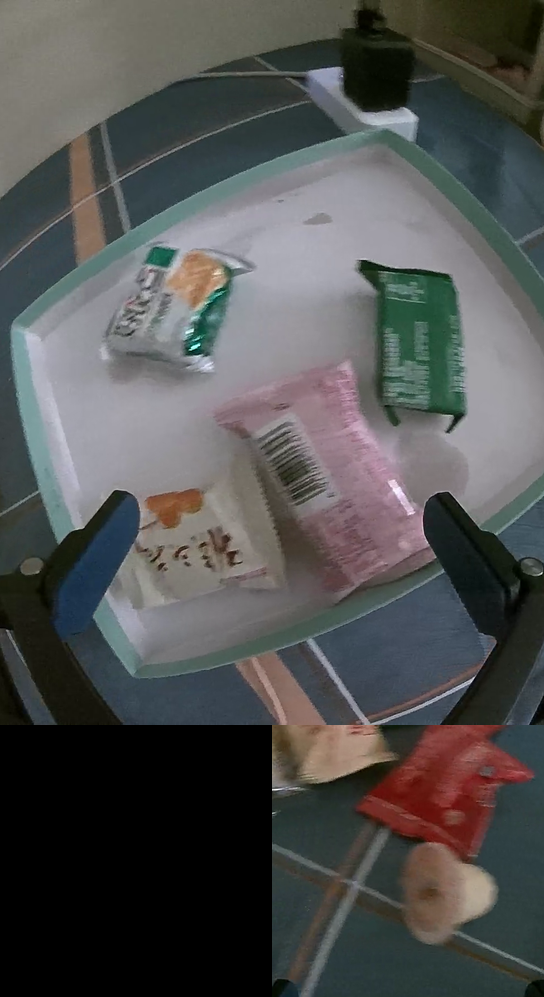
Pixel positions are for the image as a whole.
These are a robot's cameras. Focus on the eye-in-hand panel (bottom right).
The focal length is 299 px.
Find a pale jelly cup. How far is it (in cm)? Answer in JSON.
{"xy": [445, 898], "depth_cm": 12.8}
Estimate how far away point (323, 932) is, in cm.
14.7
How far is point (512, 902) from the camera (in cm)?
17.1
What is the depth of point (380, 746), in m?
0.159
